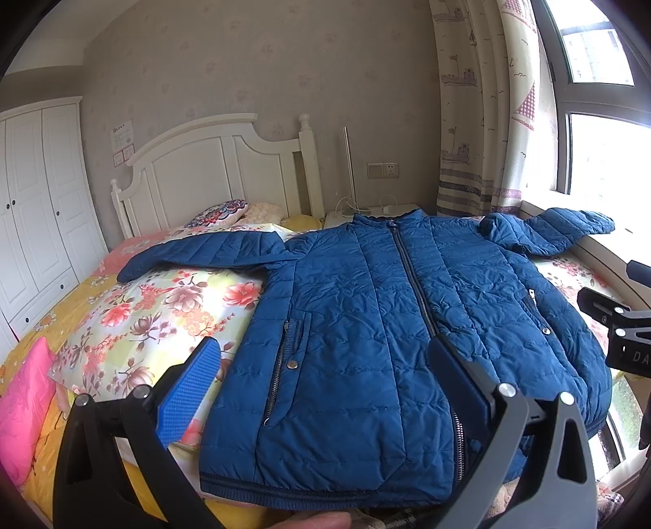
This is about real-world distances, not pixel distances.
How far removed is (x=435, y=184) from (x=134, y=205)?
1980 millimetres

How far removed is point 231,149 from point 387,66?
0.958m

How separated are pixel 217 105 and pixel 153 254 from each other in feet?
3.515

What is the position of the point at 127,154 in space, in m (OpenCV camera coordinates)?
(-1.392, -0.800, 1.219)

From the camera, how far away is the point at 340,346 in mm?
312

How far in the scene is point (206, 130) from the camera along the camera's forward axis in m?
1.134

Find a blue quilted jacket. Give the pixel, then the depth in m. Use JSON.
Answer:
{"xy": [366, 318], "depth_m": 0.355}

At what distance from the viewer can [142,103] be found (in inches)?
41.50

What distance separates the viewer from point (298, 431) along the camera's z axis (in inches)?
8.02

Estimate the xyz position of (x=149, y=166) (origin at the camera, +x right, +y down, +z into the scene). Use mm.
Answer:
(-1129, -649, 1227)

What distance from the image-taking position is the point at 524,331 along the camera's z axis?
27.8 cm

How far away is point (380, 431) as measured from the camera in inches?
7.99

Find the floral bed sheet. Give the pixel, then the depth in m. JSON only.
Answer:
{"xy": [155, 318], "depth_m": 0.345}

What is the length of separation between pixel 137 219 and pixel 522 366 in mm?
2048

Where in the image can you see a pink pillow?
[25,403]

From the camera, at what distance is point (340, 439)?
0.198 metres

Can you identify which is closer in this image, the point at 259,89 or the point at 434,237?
the point at 434,237

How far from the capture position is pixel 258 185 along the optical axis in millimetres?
1287
